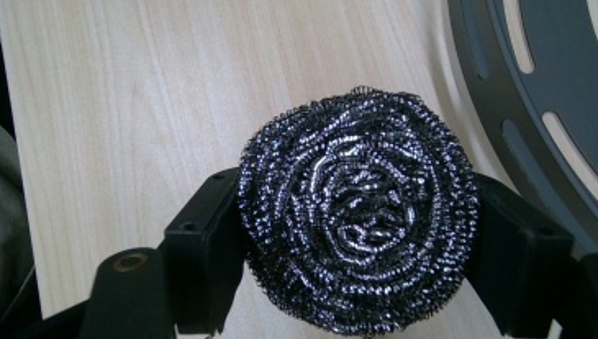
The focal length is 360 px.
Which is nearer to us in this shot, the point at x=184, y=300 or the point at x=533, y=100?
[A] the point at x=184, y=300
[B] the point at x=533, y=100

A

Estimate the distance from the camera to the point at x=46, y=102.
[A] 85 cm
[B] 41 cm
[C] 20 cm
[D] 176 cm

C

the point at x=400, y=120 vs the point at x=474, y=138, which is further away
[A] the point at x=400, y=120
[B] the point at x=474, y=138

B

